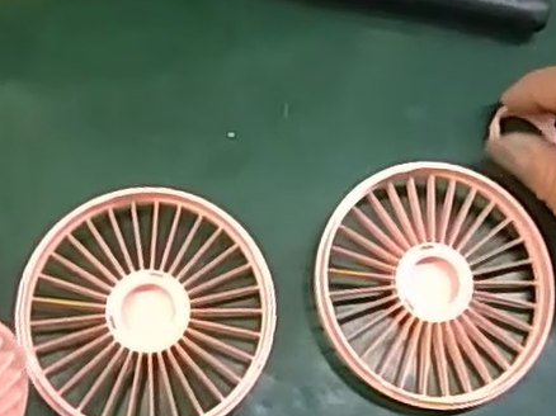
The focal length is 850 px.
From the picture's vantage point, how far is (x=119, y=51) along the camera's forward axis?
355mm

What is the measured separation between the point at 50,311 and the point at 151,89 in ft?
0.331

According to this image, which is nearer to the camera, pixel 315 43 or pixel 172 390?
pixel 172 390

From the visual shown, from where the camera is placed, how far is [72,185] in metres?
0.332

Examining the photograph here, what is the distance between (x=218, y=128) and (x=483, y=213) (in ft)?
0.361

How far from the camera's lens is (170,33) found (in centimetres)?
35.7

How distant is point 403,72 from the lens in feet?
1.192

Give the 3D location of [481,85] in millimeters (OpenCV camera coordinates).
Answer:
(87, -53, 364)

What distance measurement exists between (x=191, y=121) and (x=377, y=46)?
0.088 metres

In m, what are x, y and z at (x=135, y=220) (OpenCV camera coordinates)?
(-0.053, 0.004, 0.318)

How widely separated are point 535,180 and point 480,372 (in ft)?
0.246

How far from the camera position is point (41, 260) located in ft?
1.002

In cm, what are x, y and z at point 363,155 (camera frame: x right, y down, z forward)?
(3.5, -2.2, 34.7)

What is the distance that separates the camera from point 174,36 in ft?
1.169

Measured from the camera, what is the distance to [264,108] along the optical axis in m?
0.349

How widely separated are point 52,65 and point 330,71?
0.116 m

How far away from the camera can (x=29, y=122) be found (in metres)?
0.341

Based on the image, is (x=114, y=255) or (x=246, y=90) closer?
(x=114, y=255)

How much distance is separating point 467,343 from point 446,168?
0.218 ft

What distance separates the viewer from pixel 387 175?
1.064 ft

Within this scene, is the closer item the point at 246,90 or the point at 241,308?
the point at 241,308
